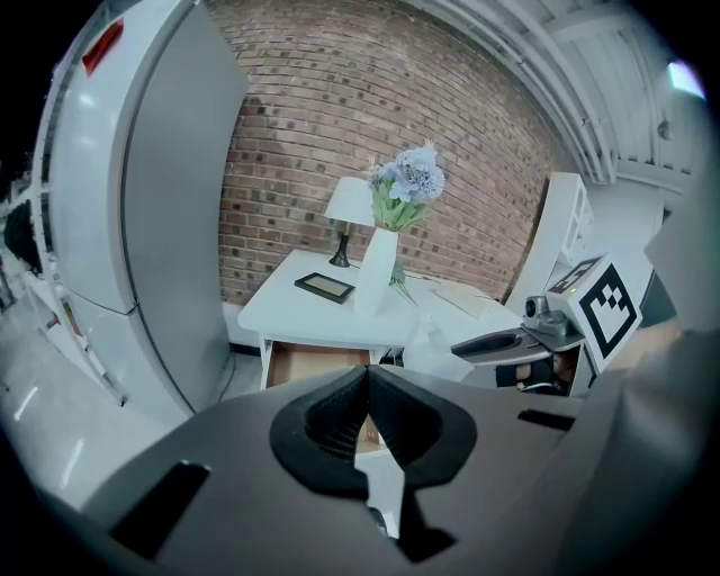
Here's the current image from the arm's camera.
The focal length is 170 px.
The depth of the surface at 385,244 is 34.5cm.
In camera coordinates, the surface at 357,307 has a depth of 41.0cm.
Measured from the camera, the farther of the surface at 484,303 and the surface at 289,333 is the surface at 484,303.
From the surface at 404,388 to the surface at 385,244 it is 30.6cm.
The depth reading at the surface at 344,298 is 46.7cm.
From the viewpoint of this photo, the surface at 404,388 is 7.1cm away.
